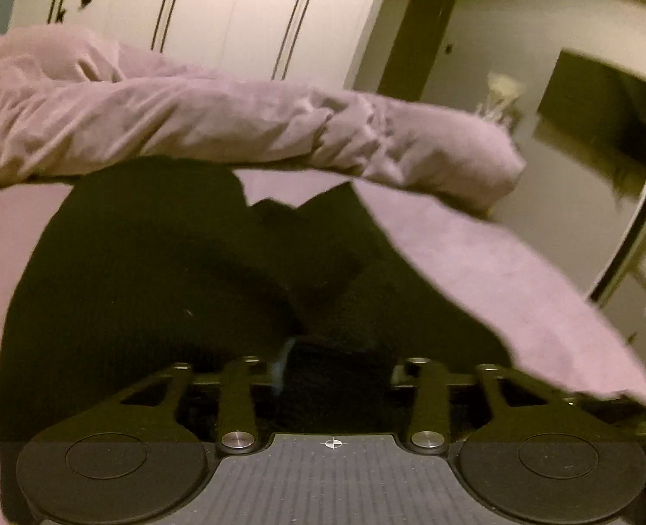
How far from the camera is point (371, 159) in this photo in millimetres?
574

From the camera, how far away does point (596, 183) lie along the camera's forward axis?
1251mm

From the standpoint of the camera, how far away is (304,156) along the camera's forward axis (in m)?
0.548

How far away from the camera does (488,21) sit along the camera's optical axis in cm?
182.1

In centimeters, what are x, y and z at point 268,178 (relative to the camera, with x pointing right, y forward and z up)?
(-8.4, 47.9, 12.8)

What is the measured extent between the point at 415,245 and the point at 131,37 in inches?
80.13

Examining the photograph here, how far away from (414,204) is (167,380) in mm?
514

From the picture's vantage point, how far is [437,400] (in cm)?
7.4

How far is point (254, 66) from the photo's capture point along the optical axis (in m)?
1.682

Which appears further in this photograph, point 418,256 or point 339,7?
point 339,7

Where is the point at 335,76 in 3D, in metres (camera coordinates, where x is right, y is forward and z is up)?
(0.072, 1.848, 1.209)

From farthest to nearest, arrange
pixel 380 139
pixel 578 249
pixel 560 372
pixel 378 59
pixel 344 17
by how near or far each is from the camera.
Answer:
1. pixel 378 59
2. pixel 344 17
3. pixel 578 249
4. pixel 380 139
5. pixel 560 372

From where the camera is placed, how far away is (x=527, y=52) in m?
1.542

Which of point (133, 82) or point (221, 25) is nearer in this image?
point (133, 82)

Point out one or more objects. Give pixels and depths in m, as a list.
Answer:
- dark doorway (419,38): 2.734 m

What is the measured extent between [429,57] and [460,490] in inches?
136.30

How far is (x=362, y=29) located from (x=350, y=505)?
7.468 feet

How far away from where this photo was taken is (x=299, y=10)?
4.986ft
